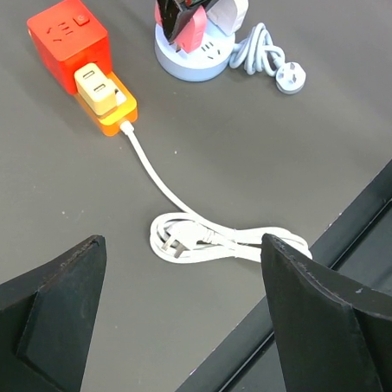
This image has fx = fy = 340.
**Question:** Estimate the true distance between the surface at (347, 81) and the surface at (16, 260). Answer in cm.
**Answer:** 47.5

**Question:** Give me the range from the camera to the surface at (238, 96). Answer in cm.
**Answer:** 44.1

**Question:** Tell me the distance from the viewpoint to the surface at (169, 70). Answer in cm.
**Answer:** 42.8

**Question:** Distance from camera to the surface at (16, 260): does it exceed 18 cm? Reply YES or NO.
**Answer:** YES

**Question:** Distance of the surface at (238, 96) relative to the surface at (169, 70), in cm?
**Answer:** 9.5

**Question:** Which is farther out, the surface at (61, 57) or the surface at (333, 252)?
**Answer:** surface at (333, 252)

